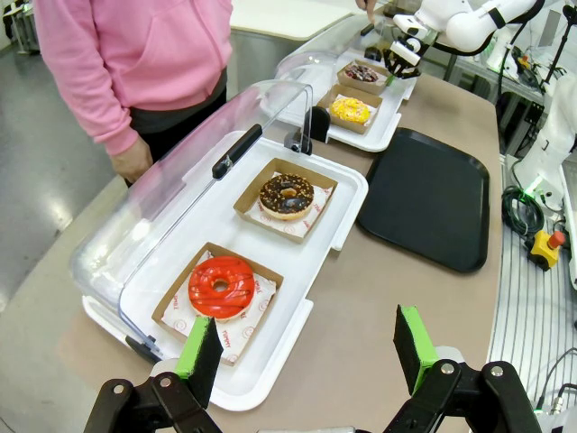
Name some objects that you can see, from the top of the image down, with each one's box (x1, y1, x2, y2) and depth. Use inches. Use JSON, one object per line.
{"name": "clear plastic lid", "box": [275, 15, 390, 124], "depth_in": 32.4}
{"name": "white tray", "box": [279, 50, 417, 152], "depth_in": 33.5}
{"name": "brown cardboard box", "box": [337, 60, 393, 96], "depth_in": 31.2}
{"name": "chocolate donut", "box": [344, 64, 378, 83], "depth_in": 32.5}
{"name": "clear plastic lid", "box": [70, 80, 312, 352], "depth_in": 11.0}
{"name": "brown cardboard box", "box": [317, 84, 382, 134], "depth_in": 30.7}
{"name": "yellow donut", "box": [330, 97, 370, 124], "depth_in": 28.1}
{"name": "black tray", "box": [358, 128, 490, 272], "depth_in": 24.1}
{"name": "white tray", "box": [120, 132, 368, 410], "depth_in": 14.8}
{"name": "brown cardboard box", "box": [234, 158, 338, 243], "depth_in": 21.5}
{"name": "chocolate donut", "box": [259, 174, 314, 220], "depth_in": 21.4}
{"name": "red frosted donut", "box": [188, 256, 254, 319], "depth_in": 17.3}

